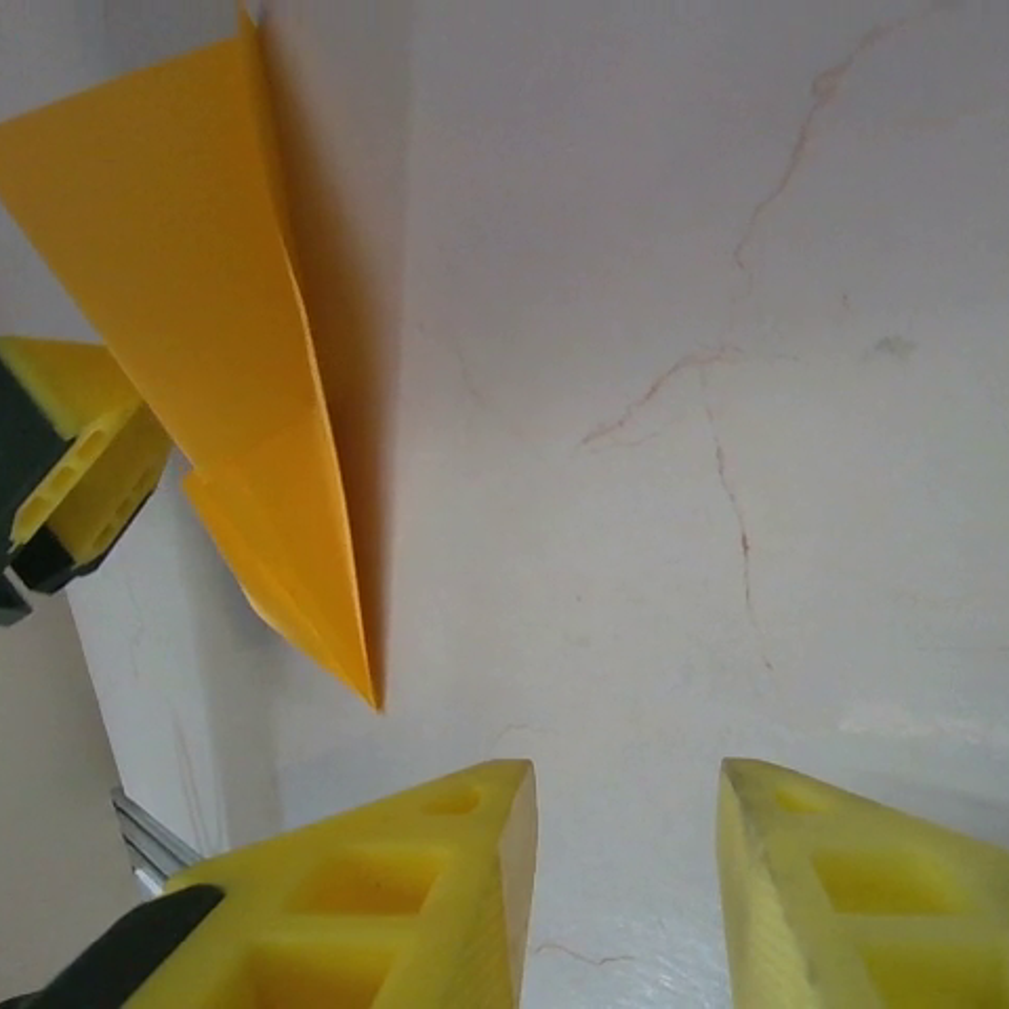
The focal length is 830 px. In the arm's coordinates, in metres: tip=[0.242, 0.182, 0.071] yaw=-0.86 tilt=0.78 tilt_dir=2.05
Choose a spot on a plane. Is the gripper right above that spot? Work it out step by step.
Plane: pixel (221, 314)
Going straight down, the gripper lands at: (885, 632)
Error right in the picture ≈ -0.192 m
Error up in the picture ≈ 0.041 m
Picture right, in the arm's axes = (cos(yaw), sin(yaw)) = (cos(-0.86), sin(-0.86)) = (0.652, -0.758)
Picture up, in the arm's axes = (-sin(yaw), cos(yaw)) = (0.758, 0.652)
Move = error right × picture right + error up × picture up = -0.192 × (0.652, -0.758) + 0.041 × (0.758, 0.652) = (-0.094, 0.172) m
Goal = tip + move = (0.242, 0.182) + (-0.094, 0.172) = (0.148, 0.354) m
Distance to move = √((-0.094)² + 0.172²) = 0.196 m
Lined up (within 0.02 m)? 0.196 ≥ 0.02, so no
